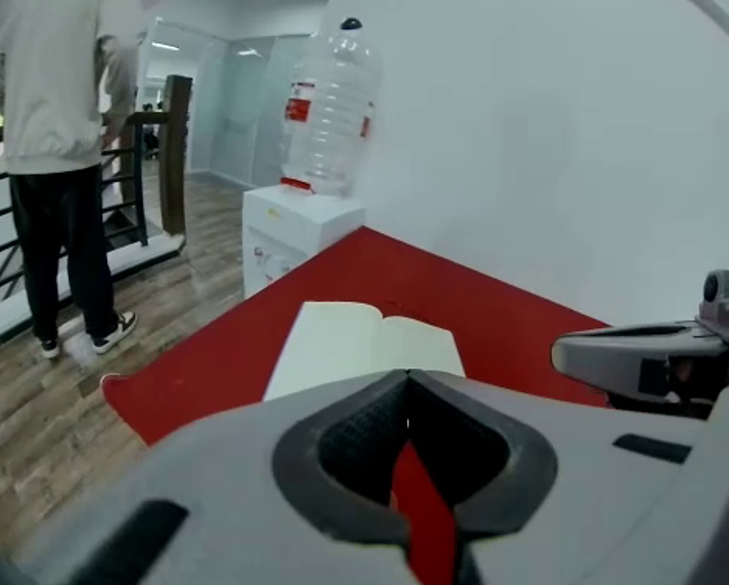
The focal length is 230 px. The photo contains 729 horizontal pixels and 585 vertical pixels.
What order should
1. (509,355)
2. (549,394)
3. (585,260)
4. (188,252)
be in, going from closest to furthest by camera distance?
(549,394) → (509,355) → (585,260) → (188,252)

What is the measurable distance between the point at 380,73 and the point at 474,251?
2.083 ft

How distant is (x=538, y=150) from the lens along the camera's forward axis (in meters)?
0.49

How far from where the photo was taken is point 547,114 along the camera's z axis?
1.402 ft

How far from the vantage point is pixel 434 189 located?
2.216 feet

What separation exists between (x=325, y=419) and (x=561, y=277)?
87.0cm

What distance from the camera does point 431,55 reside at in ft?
1.57

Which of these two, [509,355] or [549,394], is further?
[509,355]

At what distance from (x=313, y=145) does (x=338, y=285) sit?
386mm

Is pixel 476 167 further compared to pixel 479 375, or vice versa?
pixel 476 167

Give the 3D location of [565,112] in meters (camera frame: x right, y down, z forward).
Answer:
(0.566, -0.509, 0.402)

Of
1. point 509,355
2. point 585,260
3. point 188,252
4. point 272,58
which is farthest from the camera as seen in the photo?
point 272,58

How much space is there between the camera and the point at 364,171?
740 millimetres

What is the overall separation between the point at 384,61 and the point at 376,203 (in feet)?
1.59

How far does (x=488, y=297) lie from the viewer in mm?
607

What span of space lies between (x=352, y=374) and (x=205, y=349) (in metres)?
0.22

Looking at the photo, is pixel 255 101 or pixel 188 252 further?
pixel 255 101

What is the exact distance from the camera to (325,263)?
57.8cm

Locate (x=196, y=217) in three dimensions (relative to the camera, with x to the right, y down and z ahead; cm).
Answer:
(-185.8, -75.3, 227.5)

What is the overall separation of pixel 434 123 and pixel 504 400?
76.5 cm

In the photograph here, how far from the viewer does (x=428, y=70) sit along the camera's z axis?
507 millimetres

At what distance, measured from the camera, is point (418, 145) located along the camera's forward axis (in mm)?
629

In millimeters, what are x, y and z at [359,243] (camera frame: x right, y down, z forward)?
(-16, -149, 712)
